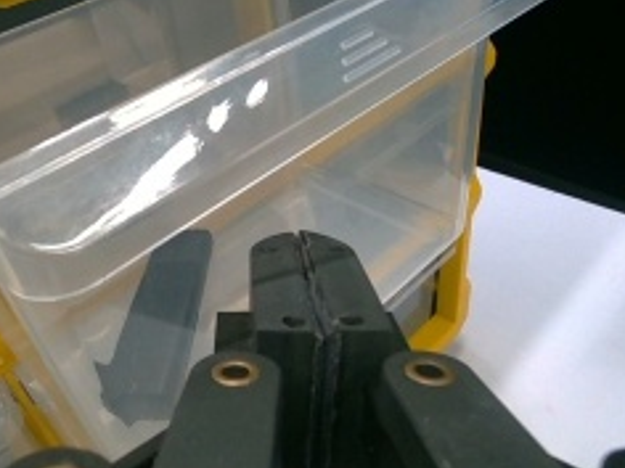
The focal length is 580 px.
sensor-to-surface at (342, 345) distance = 0.08 m
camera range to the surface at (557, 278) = 0.45 m
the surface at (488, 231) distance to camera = 0.50 m
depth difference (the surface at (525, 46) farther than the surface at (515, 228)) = 0.77 m
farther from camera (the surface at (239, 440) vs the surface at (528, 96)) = The surface at (528, 96)
